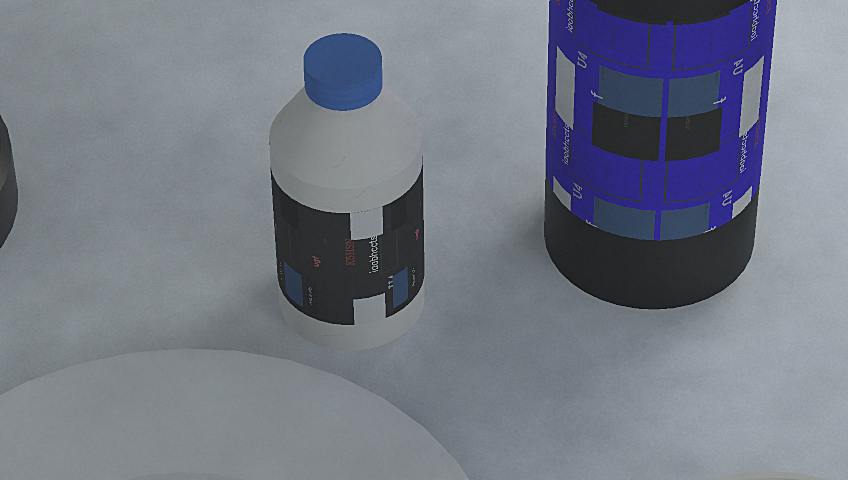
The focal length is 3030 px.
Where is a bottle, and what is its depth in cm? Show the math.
Pixel: (348, 201)
Edges: (272, 194), (422, 188)
Apparent span = sqrt((422 - 272)^2 + (194 - 188)^2) = 150 px
Physical span ≈ 5.9 cm
Distance = focal length * physical span / apparent span = 3030 * 5.9 / 150 = 119.2 cm
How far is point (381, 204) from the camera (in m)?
1.170
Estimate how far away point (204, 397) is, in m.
1.188
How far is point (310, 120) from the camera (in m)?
1.158
